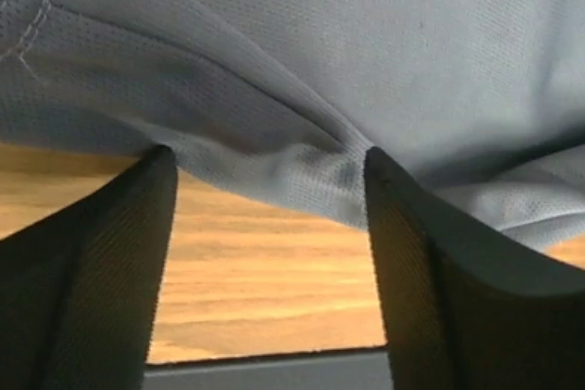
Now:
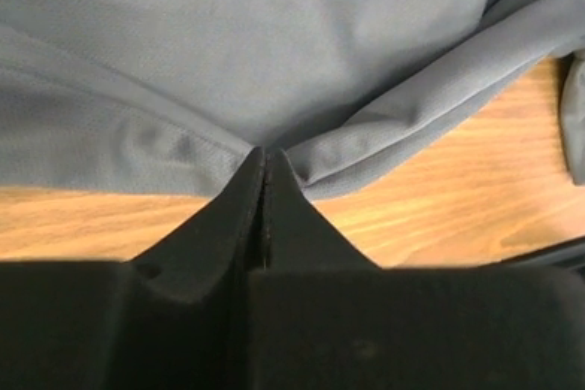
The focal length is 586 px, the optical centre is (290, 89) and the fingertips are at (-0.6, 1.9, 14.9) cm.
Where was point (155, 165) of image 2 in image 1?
[309, 184]
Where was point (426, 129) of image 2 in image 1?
out of view
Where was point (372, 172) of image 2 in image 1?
[533, 241]
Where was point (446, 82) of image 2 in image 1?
out of view
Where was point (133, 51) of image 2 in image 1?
[324, 53]
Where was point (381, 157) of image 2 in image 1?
[546, 227]
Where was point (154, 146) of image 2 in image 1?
[313, 163]
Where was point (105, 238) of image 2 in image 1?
[227, 236]
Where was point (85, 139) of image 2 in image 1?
[245, 140]
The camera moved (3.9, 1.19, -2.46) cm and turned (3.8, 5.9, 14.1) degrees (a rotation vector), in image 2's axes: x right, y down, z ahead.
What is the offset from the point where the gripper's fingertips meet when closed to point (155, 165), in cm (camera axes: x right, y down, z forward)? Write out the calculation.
Match in image 1: (309, 184)
Lens distortion: small
Corrected for the turn = (309, 184) rotated by (-3.8, -5.9, -14.1) degrees = (277, 224)
Parallax in x = 277 − 155 = 122 px
Pixels from centre = 277 − 290 = -13 px
Depth = (focal length × move right − pixels from centre × move ahead) ÷ parallax = (586 × 3.9 − (-13) × (-2.46)) ÷ 122 = (2285.4 − 31.98) ÷ 122 = 2253.42 ÷ 122 = 18.5 cm
Right of the camera = (x − centre x) × depth ÷ focal length = (155 − 290) × 18.5 ÷ 586 = -4.3 cm
Down from the camera = (y − centre y) × depth ÷ focal length = (165 − 89) × 18.5 ÷ 586 = 2.4 cm
From the fingertips = (right, down, depth) − fingertips = (-4.3, 2.4, 18.5) − (-0.6, 1.9, 14.9) = (-3.7, 0.5, 3.6) cm
Between the fingers? no
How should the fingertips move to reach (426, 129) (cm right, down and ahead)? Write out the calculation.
Match in image 1: out of view, so can't triangulate
Depth by eye ≈ 22.0 cm
Right of the camera = (x − centre x) × depth ÷ focal length = (426 − 290) × 22.0 ÷ 586 = 5.1 cm
Down from the camera = (y − centre y) × depth ÷ focal length = (129 − 89) × 22.0 ÷ 586 = 1.5 cm
From the fingertips = (right, down, depth) − fingertips = (5.1, 1.5, 22.0) − (-0.6, 1.9, 14.9) = (5.7, -0.4, 7.1) cm
Between the fingers? no
